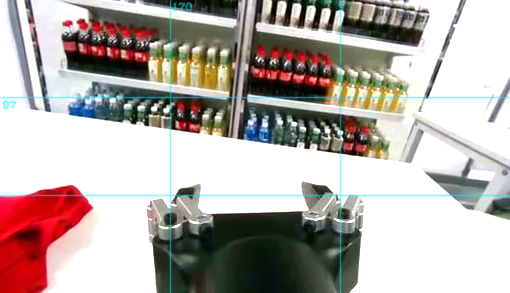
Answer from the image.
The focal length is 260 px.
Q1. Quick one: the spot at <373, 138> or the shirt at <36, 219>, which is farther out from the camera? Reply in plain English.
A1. Checking the shirt at <36, 219> against the spot at <373, 138>, the farther from the camera turns out to be the spot at <373, 138>.

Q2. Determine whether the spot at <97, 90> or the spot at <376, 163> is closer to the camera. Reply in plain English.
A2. Between the spot at <376, 163> and the spot at <97, 90>, the nearer to the camera turns out to be the spot at <376, 163>.

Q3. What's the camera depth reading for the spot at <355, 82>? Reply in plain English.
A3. The spot at <355, 82> lies at roughly 1.41 metres from the camera.

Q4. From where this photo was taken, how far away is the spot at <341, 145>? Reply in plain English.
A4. The spot at <341, 145> is at a depth of 1.52 metres.

